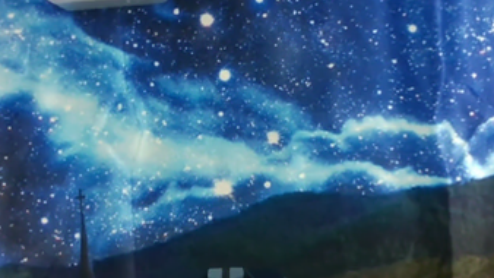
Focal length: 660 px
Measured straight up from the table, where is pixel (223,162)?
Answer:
Its height is 0 mm.
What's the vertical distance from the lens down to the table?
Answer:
The camera is at 440 mm.
